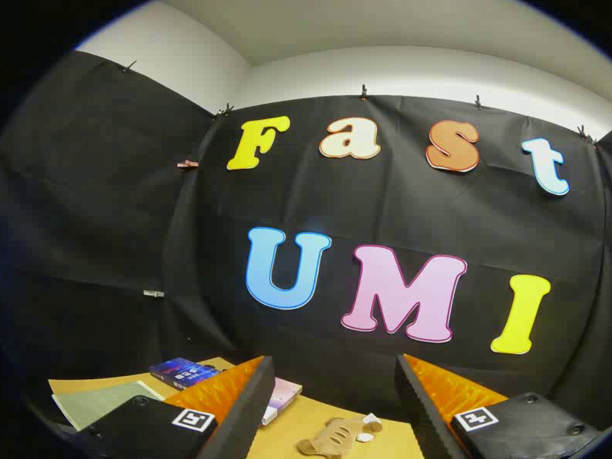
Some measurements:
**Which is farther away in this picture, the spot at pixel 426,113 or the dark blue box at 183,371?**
spot at pixel 426,113

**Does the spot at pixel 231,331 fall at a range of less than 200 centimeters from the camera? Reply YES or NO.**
YES.

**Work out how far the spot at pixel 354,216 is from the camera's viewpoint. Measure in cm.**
82.8

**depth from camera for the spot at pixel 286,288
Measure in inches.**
33.9

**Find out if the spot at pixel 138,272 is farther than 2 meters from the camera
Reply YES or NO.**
NO.

